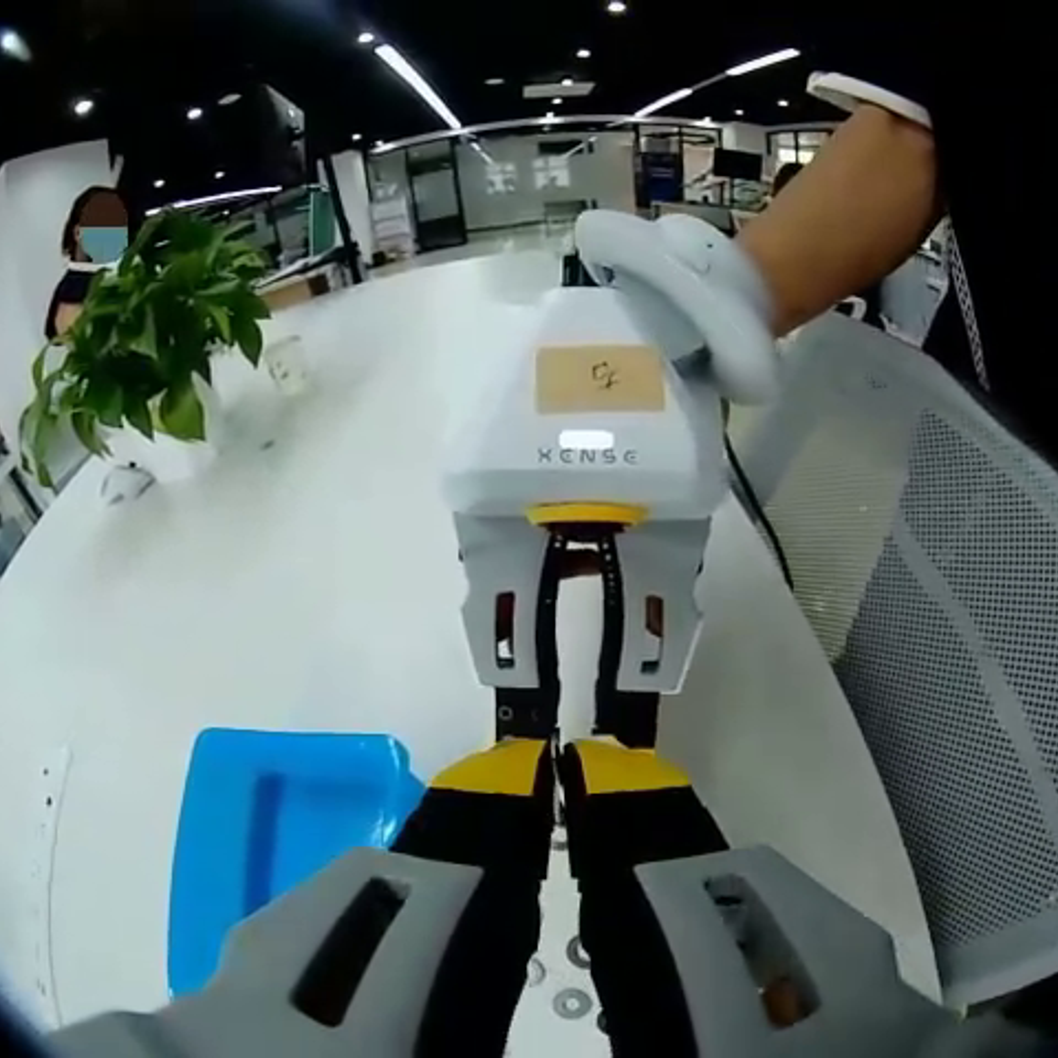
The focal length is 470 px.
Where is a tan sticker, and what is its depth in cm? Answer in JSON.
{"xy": [578, 375], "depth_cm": 8.9}
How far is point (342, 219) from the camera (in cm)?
125.7
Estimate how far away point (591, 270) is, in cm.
10.7
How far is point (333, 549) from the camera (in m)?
0.342
